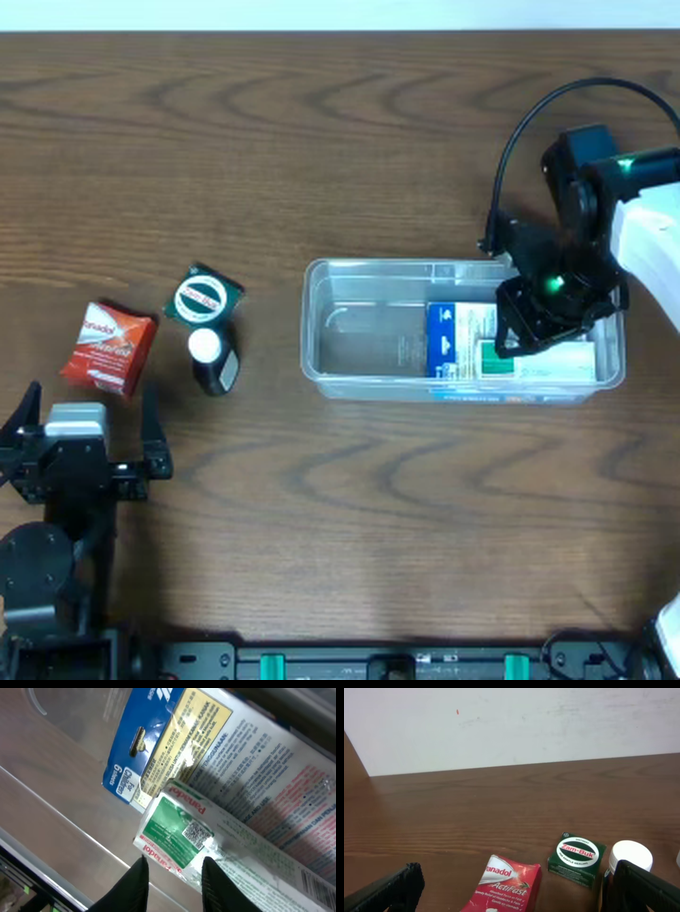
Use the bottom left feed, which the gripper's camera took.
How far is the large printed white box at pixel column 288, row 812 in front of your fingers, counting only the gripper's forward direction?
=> 24 mm
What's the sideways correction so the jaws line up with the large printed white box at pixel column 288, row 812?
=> right: 61 mm
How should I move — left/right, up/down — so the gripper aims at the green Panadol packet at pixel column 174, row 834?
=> left: 1 mm; up: 7 mm
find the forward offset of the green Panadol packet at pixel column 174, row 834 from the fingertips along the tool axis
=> 22 mm
